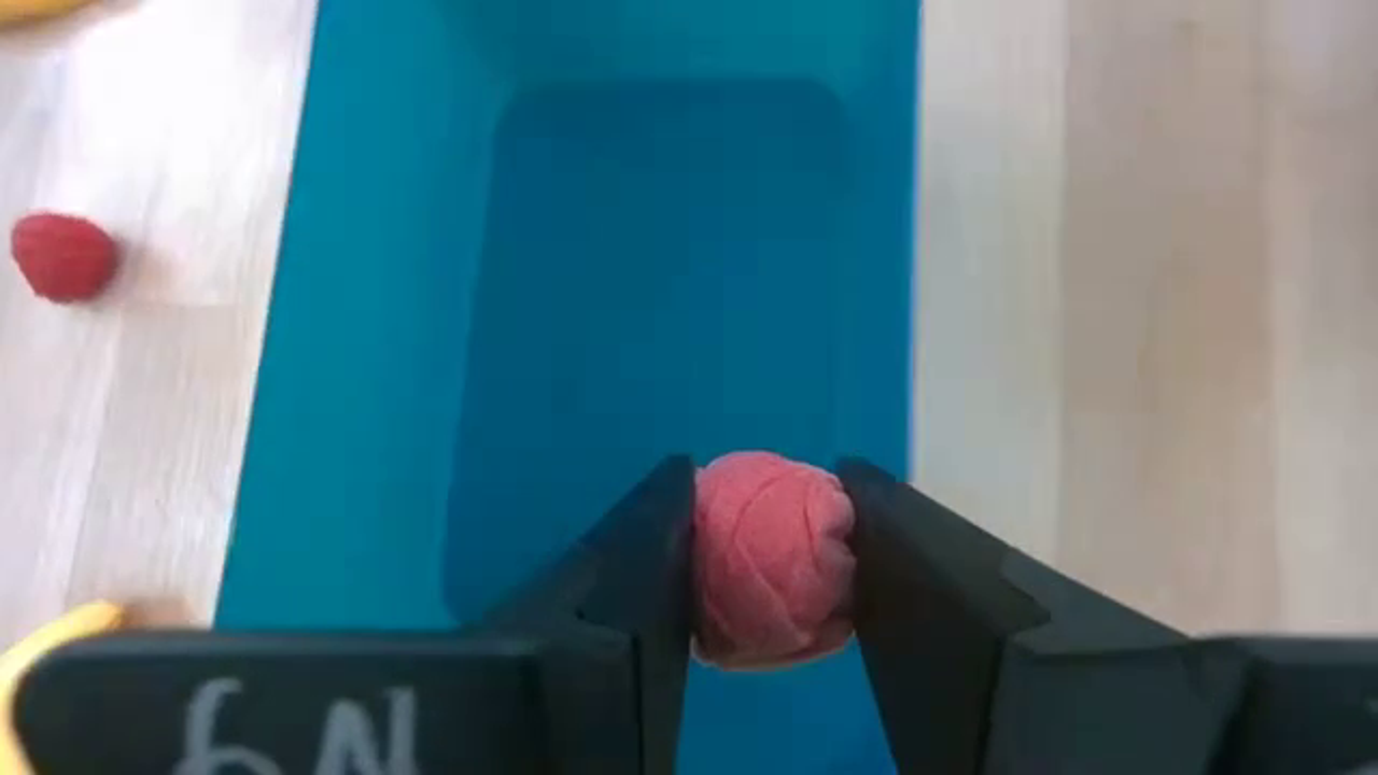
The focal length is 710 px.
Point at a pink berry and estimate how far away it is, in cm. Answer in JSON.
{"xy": [769, 554], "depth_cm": 8.9}
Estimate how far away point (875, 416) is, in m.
0.186
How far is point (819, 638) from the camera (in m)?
0.089
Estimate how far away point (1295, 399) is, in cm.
17.4
